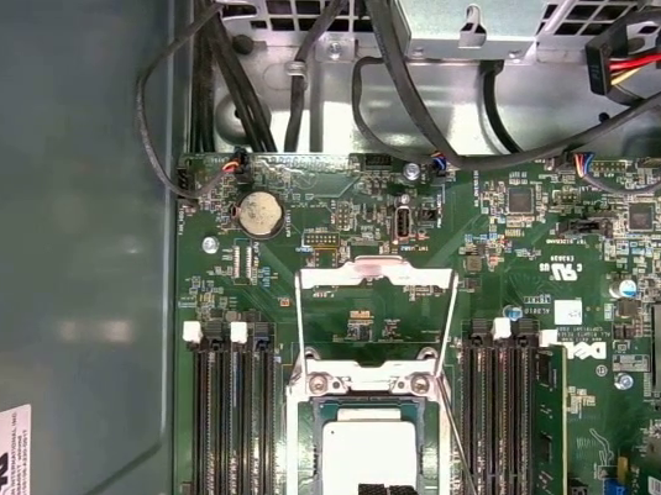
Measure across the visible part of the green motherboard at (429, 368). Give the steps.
True size: about 22.6 cm
Endpoints: (176, 366), (655, 371)
Size in the image = sqrt((655 - 176)^2 + (371 - 366)^2) = 479 px
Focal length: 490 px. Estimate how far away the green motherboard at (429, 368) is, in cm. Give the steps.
Distance = focal length * true size / size in the image = 490 * 22.6 / 479 = 23.1 cm
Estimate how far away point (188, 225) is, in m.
0.230
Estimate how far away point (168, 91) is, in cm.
22.3
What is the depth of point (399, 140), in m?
0.247
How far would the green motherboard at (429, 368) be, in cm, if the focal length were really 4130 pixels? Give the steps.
Distance = focal length * true size / size in the image = 4130 * 22.6 / 479 = 194.9 cm
